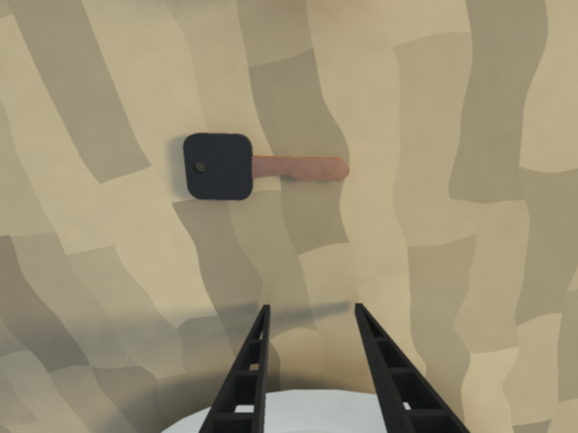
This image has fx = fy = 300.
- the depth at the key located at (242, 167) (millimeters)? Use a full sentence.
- Seen from the camera, the key located at (242, 167) lies at a depth of 99mm.
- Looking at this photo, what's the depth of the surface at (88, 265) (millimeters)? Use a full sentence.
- The range from the camera to the surface at (88, 265) is 117mm.
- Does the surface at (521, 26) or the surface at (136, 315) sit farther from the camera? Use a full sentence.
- Out of the surface at (521, 26) and the surface at (136, 315), the one further from the camera is the surface at (136, 315).
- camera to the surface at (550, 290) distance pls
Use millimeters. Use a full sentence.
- The estimated depth of the surface at (550, 290) from the camera is 122mm.
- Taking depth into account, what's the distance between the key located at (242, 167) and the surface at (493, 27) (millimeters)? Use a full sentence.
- The key located at (242, 167) and the surface at (493, 27) sit about 85mm from each other.
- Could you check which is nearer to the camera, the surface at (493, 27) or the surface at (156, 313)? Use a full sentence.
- The surface at (493, 27) and the surface at (156, 313) differ in depth, and the closer of them is the surface at (493, 27).
